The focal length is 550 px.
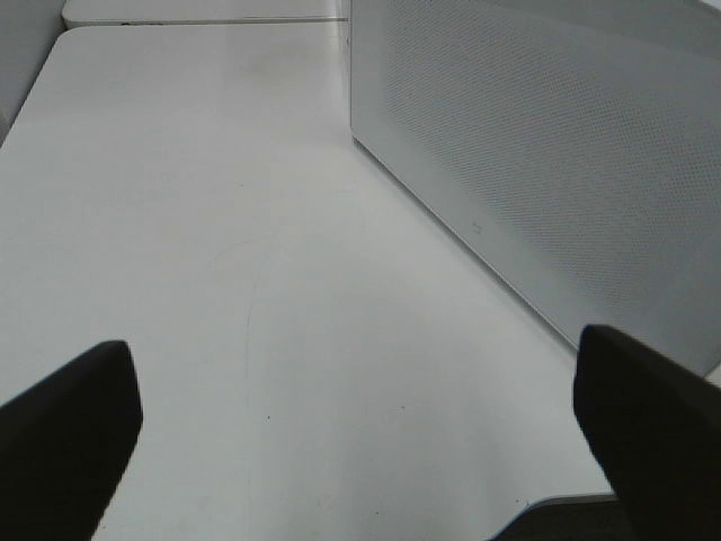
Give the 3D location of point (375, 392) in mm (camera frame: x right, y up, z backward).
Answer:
(12, -103, -390)

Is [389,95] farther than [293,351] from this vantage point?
Yes

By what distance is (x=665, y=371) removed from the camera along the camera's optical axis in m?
0.096

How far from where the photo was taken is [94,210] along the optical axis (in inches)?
19.62

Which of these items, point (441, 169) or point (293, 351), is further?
point (441, 169)

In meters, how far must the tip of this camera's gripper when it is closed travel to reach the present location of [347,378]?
0.283

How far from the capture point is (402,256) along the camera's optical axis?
46.6 centimetres

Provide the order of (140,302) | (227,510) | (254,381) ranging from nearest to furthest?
(227,510) → (254,381) → (140,302)

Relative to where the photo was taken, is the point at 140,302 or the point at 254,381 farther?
the point at 140,302

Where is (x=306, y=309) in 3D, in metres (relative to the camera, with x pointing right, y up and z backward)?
(-0.040, -0.050, -0.433)

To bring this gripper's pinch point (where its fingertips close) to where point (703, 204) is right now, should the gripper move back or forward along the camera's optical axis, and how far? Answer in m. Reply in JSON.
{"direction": "forward", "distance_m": 0.151}

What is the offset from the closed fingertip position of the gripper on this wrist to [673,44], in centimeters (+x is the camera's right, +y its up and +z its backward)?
(14.0, 12.1, -12.9)

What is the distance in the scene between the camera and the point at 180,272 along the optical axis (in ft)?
1.493

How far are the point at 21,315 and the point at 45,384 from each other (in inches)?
15.36

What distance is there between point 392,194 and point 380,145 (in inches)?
1.81

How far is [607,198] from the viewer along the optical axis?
31.9 cm

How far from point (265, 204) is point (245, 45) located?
0.872 ft

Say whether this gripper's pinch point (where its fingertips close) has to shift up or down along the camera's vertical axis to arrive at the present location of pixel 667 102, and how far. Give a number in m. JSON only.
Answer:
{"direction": "up", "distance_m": 0.099}

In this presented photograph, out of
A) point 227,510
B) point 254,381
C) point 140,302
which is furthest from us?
point 140,302

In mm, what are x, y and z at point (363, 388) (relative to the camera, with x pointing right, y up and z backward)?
(3, -100, -391)

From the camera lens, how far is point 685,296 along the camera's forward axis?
0.993ft

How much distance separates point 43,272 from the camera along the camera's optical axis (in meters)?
0.455

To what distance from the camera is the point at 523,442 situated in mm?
368

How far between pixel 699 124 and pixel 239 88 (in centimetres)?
47.4

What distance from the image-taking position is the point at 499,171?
38.7 cm

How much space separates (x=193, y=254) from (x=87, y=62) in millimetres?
329

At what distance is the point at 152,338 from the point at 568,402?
0.990 feet
